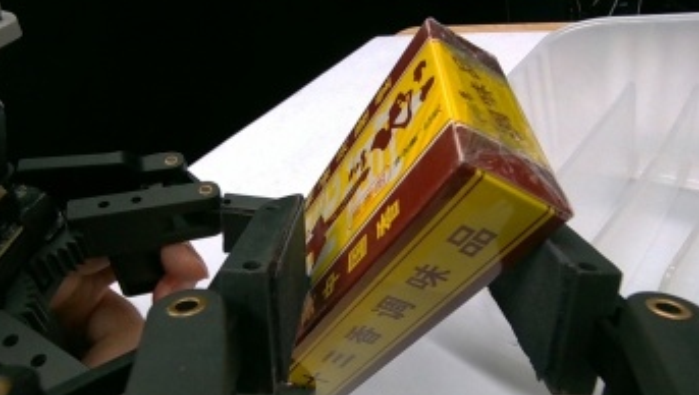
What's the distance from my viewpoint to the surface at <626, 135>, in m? I'd estimate 0.23 m.
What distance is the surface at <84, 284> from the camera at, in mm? Its depth is about 166 mm.
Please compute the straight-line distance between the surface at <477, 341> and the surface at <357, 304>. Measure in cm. Estimated: 15 cm.
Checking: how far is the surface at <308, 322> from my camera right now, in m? 0.10 m or so.
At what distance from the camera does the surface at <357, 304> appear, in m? Approximately 0.09 m.
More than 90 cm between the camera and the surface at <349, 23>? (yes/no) yes
